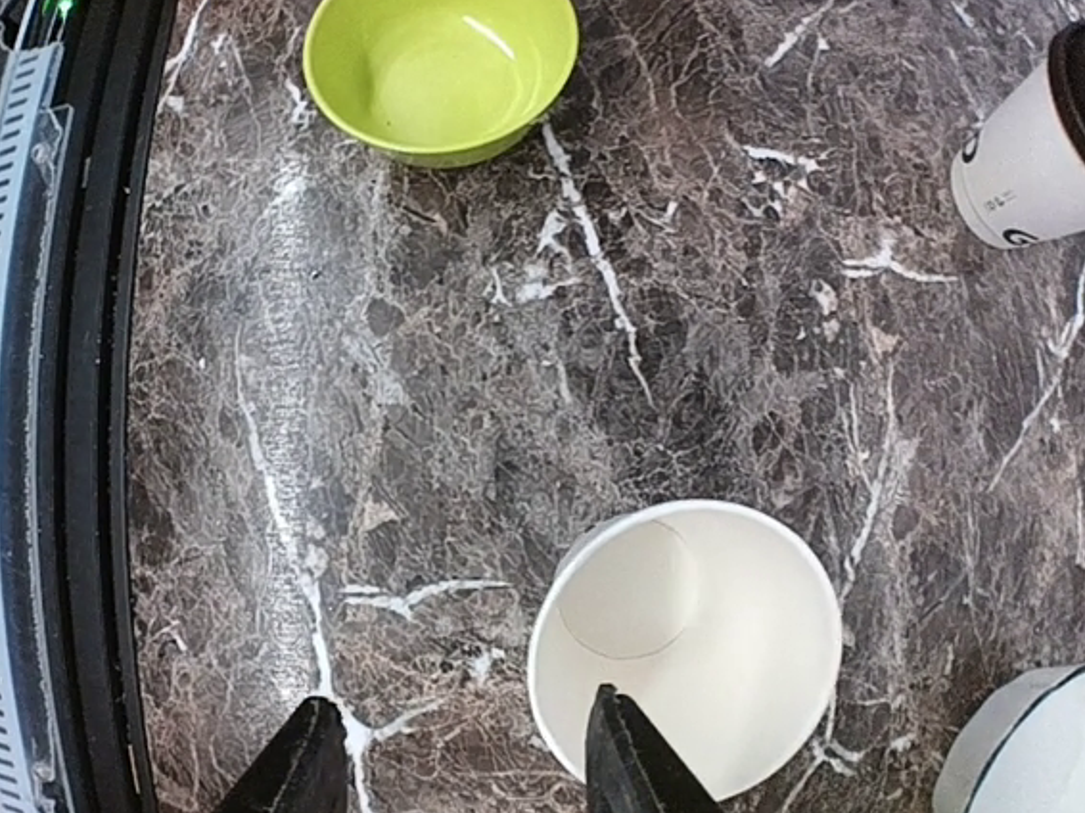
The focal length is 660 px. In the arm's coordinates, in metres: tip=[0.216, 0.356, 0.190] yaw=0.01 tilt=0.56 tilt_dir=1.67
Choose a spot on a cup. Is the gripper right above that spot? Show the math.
Cup: pixel (694, 604)
Where the gripper would land: (492, 564)
Gap right in the picture ≈ 0.084 m
Gap up in the picture ≈ -0.018 m
Picture right, in the arm's axes = (cos(yaw), sin(yaw)) = (cos(0.01), sin(0.01)) = (1.000, 0.010)
Picture up, in the arm's axes = (-sin(yaw), cos(yaw)) = (-0.010, 1.000)
Move = gap right × picture right + gap up × picture up = 0.084 × (1.000, 0.010) + (-0.018) × (-0.010, 1.000) = (0.084, -0.017) m
New position = tip + move = (0.216, 0.356) + (0.084, -0.017) = (0.300, 0.339) m
Length of the move = √(0.084² + (-0.017)²) = 0.086 m
Lined up (within 0.02 m)? 0.086 ≥ 0.02, so no
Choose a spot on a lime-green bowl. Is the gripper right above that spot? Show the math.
Lime-green bowl: pixel (441, 46)
Where the gripper would land: (492, 564)
Gap right in the picture ≈ -0.021 m
Gap up in the picture ≈ 0.236 m
Picture right, in the arm's axes = (cos(yaw), sin(yaw)) = (cos(0.01), sin(0.01)) = (1.000, 0.010)
Picture up, in the arm's axes = (-sin(yaw), cos(yaw)) = (-0.010, 1.000)
Move = gap right × picture right + gap up × picture up = -0.021 × (1.000, 0.010) + 0.236 × (-0.010, 1.000) = (-0.023, 0.236) m
New position = tip + move = (0.216, 0.356) + (-0.023, 0.236) = (0.193, 0.592) m
Length of the move = √((-0.023)² + 0.236²) = 0.237 m
Lined up (within 0.02 m)? 0.237 ≥ 0.02, so no
